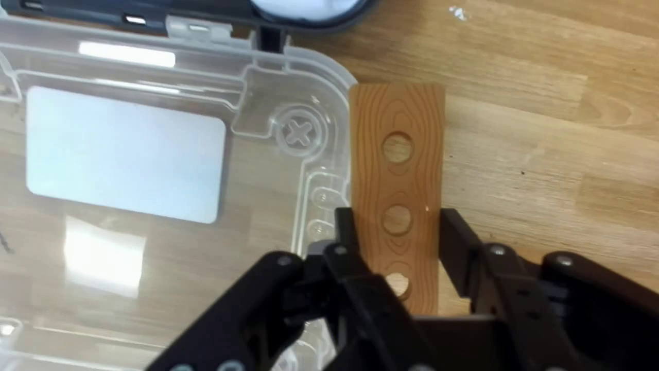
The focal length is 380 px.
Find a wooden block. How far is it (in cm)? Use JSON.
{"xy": [397, 110], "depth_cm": 15.6}
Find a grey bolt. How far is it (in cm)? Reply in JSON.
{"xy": [564, 259], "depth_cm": 11.8}
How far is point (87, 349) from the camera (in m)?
0.265
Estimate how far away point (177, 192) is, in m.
0.238
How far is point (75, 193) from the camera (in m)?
0.242
